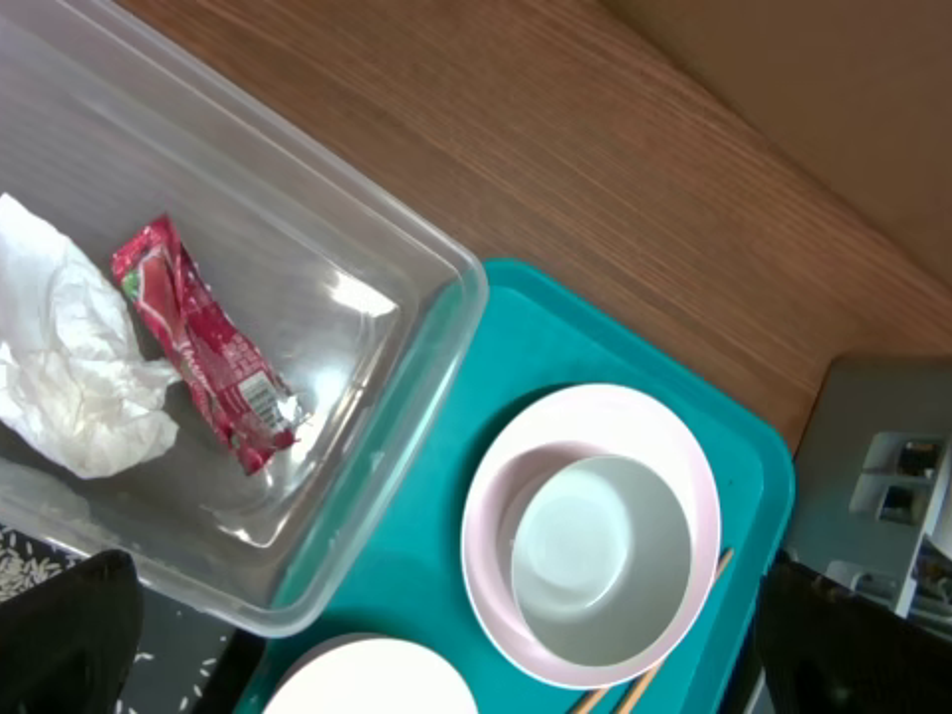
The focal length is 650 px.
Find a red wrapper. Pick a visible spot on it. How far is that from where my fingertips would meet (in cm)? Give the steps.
Where the fingertips would meet: pixel (446, 587), depth ~ 9.5 cm
Red wrapper: pixel (244, 399), depth ~ 33.8 cm
Forward = object depth - fingertip depth = 33.8 - 9.5 = 24.3 cm
Right of the fingertips ~ -10.8 cm
Down from the fingertips ~ -1.2 cm
Distance = sqrt(forward**2 + right**2 + down**2) = sqrt(24.3**2 + (-10.8)**2 + (-1.2)**2) = 26.6 cm
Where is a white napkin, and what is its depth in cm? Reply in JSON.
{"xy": [24, 348], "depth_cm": 28.4}
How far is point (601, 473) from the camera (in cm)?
41.0
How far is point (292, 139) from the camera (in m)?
0.27
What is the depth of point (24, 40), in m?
0.32
